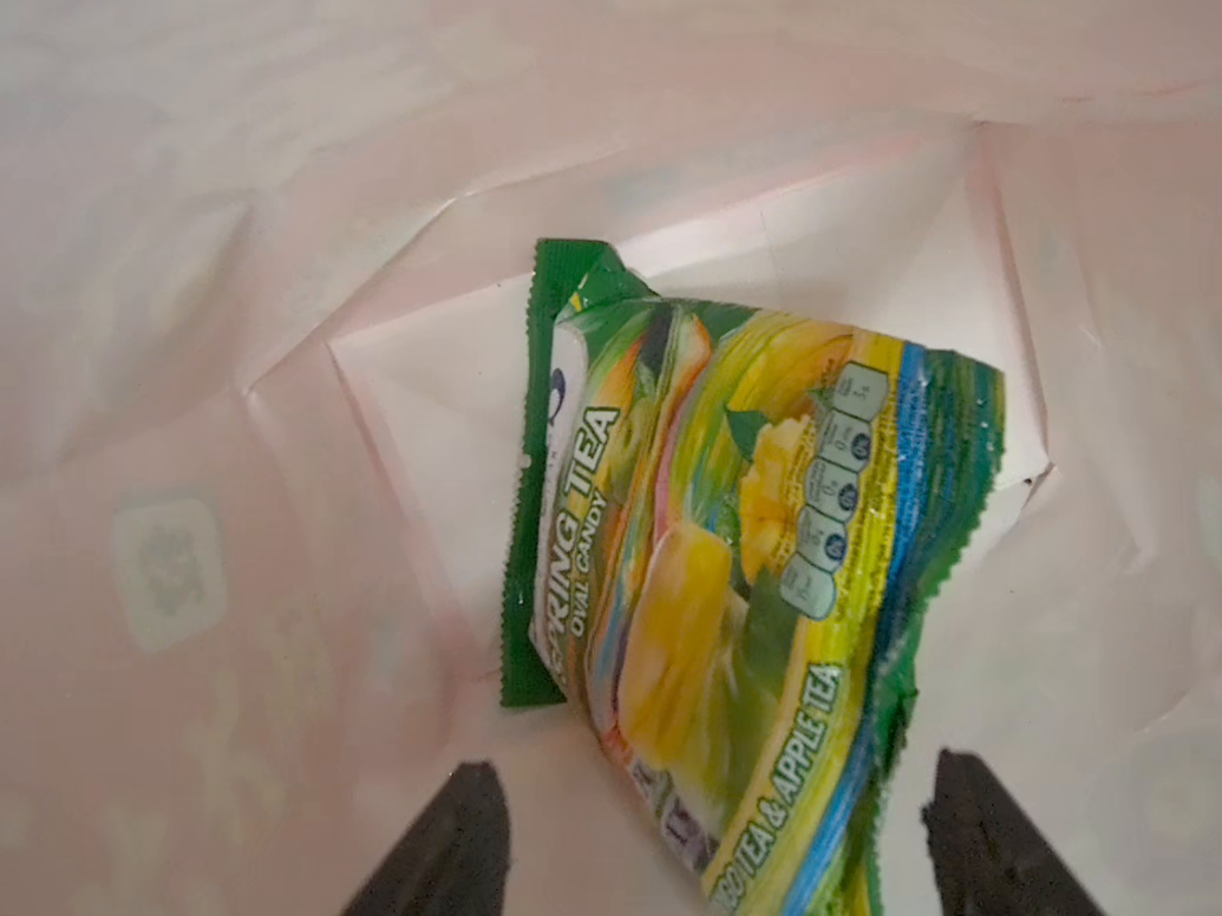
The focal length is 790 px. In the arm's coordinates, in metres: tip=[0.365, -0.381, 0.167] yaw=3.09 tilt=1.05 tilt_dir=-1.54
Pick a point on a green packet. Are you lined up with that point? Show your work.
Green packet: pixel (756, 479)
Where the gripper would land, going straight down: (802, 852)
Offset right in the image ≈ 0.001 m
Offset up in the image ≈ 0.054 m
Image right, in the arm's axes = (cos(yaw), sin(yaw)) = (cos(3.09), sin(3.09)) = (-0.999, 0.052)
Image up, in the arm's axes = (-sin(yaw), cos(yaw)) = (-0.052, -0.999)
Move = offset right * image right + offset up * image up = 0.001 * (-0.999, 0.052) + 0.054 * (-0.052, -0.999) = (-0.004, -0.054) m
New position = tip + move = (0.365, -0.381) + (-0.004, -0.054) = (0.361, -0.435) m
Length of the move = sqrt((-0.004)^2 + (-0.054)^2) = 0.054 m
Lined up (within 0.02 m)? 0.054 >= 0.02, so no
